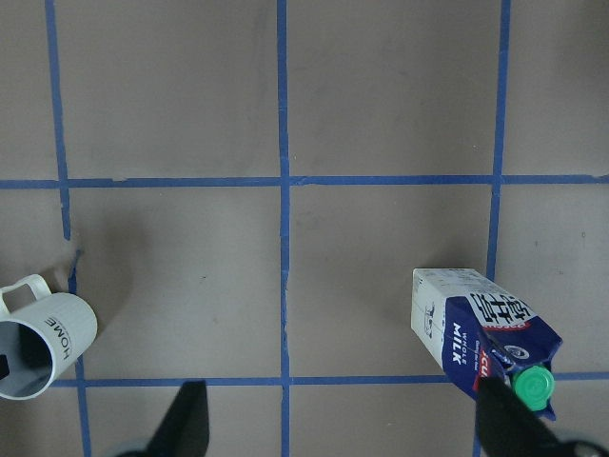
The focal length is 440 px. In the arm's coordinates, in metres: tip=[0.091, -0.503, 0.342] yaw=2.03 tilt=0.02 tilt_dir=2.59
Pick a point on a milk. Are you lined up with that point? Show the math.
Milk: pixel (481, 338)
Going straight down, the gripper lands at: (313, 248)
Gap right in the picture ≈ 0.127 m
Gap up in the picture ≈ -0.050 m
Picture right, in the arm's axes = (cos(yaw), sin(yaw)) = (cos(2.03), sin(2.03)) = (-0.443, 0.896)
Picture up, in the arm's axes = (-sin(yaw), cos(yaw)) = (-0.896, -0.443)
Move = gap right × picture right + gap up × picture up = 0.127 × (-0.443, 0.896) + (-0.050) × (-0.896, -0.443) = (-0.011, 0.136) m
Target = tip + move = (0.091, -0.503) + (-0.011, 0.136) = (0.080, -0.367) m
Distance to move = √((-0.011)² + 0.136²) = 0.136 m
Lined up (within 0.02 m)? 0.136 ≥ 0.02, so no
